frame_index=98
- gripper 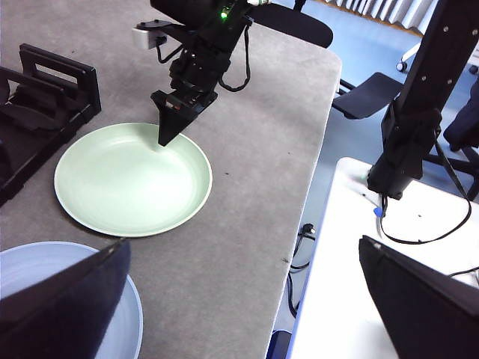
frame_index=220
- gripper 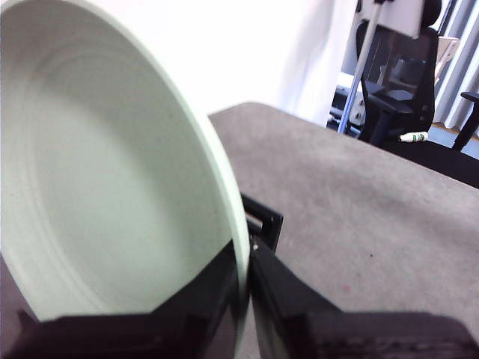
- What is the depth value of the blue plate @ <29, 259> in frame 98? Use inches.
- 14.6 inches
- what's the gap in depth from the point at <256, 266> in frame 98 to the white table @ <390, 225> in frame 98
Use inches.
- 3.3 inches
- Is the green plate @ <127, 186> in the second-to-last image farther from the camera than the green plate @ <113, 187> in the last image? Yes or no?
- Yes
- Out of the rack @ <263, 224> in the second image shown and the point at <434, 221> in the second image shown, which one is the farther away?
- The point at <434, 221> in the second image shown
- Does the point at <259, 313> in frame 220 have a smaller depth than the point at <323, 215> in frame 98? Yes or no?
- Yes
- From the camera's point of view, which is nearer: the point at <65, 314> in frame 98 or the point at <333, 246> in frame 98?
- The point at <65, 314> in frame 98
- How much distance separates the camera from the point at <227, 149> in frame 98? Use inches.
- 22.1 inches
